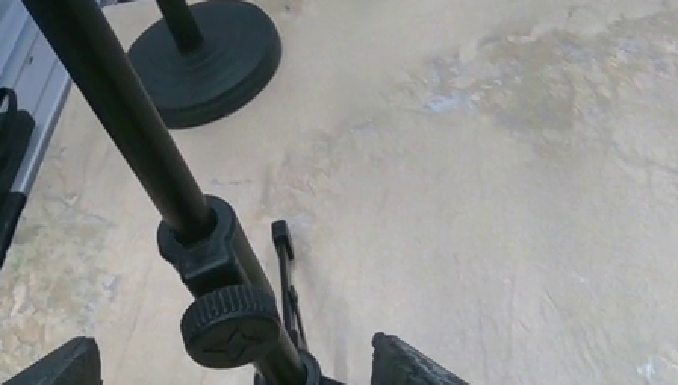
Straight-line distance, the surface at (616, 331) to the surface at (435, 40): 0.205m.
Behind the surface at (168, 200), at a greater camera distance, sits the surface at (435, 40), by 0.282m.
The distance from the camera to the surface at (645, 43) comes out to 0.378m.
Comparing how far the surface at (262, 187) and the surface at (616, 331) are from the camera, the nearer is the surface at (616, 331).
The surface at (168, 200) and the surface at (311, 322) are 0.185m apart.
